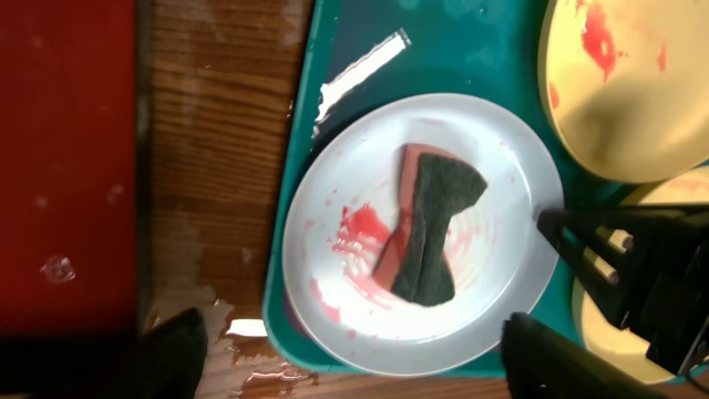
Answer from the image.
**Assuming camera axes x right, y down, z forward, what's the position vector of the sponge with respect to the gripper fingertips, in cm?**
(5.3, -4.2, 12.2)

